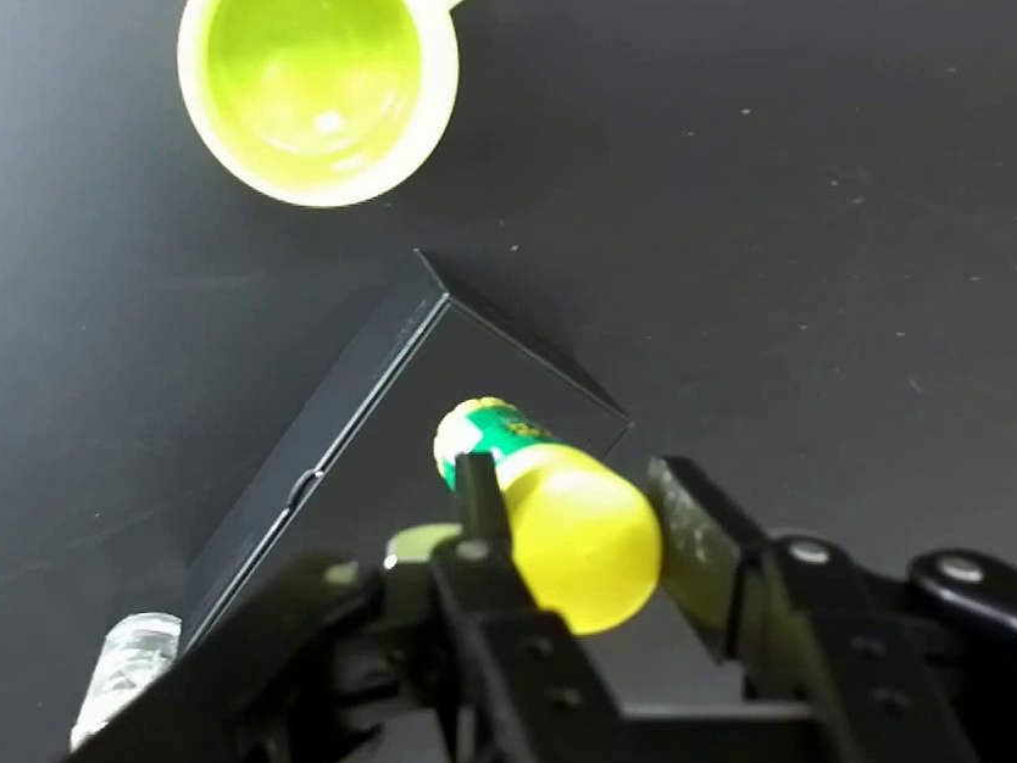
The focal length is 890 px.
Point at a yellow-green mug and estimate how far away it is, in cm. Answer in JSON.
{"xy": [316, 48], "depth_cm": 35.3}
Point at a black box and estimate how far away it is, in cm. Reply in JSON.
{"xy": [344, 486], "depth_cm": 35.9}
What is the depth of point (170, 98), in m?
0.36
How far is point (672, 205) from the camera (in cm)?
41.6
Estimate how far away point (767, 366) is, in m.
0.46
